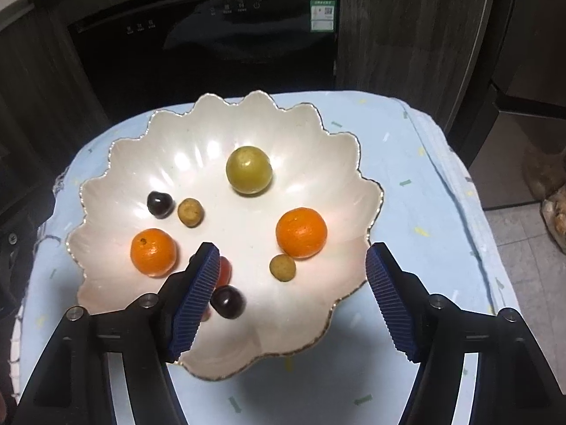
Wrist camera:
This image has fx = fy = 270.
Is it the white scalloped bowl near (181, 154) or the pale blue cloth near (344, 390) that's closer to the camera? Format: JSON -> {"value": "pale blue cloth"}
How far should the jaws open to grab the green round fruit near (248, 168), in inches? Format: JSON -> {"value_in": 2}
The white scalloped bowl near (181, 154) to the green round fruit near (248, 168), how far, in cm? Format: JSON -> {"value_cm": 10}
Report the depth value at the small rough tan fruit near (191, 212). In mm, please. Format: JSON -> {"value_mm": 249}
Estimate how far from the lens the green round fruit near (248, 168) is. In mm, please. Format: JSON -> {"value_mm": 258}
